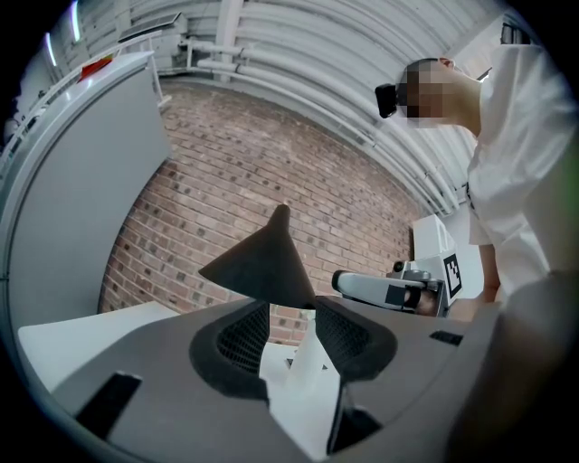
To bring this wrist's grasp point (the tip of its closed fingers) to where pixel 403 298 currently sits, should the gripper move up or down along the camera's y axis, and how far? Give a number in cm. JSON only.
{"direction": "down", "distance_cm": 1.9}

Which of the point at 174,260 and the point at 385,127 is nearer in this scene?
the point at 174,260

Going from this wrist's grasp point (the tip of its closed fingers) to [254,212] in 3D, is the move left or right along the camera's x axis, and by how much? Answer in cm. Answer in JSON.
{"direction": "left", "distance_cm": 20.4}

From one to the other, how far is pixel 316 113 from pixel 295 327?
1775 millimetres

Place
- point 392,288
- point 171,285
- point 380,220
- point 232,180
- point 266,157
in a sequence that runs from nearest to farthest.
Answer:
point 392,288, point 171,285, point 232,180, point 266,157, point 380,220

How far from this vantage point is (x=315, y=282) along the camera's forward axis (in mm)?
725

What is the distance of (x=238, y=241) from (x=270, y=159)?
0.579m

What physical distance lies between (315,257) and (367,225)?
1.785ft

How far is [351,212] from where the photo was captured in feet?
3.142

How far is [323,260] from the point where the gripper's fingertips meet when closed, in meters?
0.703

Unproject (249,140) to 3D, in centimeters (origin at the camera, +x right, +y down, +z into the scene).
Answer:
(-29.4, -62.7, 83.8)

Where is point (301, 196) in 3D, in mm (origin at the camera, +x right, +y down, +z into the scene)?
(68, -208, 846)

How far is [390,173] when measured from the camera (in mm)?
1408

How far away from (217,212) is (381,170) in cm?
168.2

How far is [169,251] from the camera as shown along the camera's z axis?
0.525 metres

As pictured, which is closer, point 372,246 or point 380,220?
point 372,246

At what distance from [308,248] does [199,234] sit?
584mm

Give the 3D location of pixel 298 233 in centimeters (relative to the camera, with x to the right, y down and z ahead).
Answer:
(4.0, 2.4, 77.1)

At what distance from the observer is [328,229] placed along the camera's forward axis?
84.8 centimetres

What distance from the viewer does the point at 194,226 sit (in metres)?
0.597

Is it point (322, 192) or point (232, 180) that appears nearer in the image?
point (232, 180)

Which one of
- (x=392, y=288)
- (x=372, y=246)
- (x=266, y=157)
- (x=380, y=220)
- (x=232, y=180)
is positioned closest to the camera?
(x=392, y=288)

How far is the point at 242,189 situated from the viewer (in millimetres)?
729

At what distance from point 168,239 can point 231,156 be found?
1.960 ft

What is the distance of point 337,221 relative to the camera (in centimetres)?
89.1

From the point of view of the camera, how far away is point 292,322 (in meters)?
0.627

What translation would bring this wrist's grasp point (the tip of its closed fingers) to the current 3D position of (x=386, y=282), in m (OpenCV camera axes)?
(0.090, 0.001, 0.007)
